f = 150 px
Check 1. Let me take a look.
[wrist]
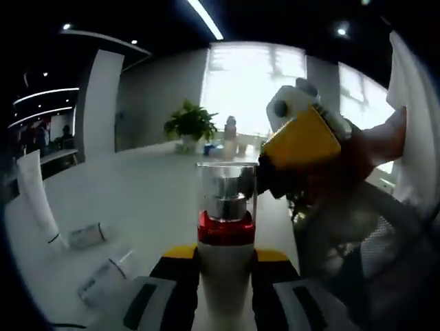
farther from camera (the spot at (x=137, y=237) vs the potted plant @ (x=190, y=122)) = The potted plant @ (x=190, y=122).
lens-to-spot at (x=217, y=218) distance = 8.7 cm.
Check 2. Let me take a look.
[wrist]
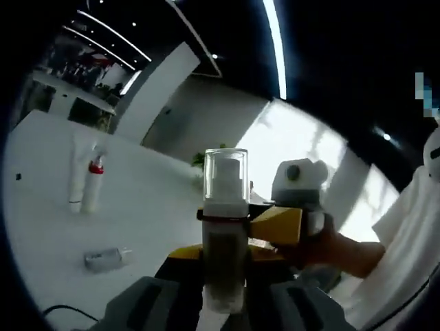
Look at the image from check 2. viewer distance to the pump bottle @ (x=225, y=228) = 8.7 cm.
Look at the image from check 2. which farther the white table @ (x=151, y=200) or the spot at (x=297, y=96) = The spot at (x=297, y=96).
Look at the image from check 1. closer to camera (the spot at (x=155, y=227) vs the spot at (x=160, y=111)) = The spot at (x=155, y=227).
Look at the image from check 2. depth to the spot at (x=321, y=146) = 206.1 cm.
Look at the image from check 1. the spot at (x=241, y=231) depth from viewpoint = 8.3 cm.
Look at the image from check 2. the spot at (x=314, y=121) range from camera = 215.2 cm.
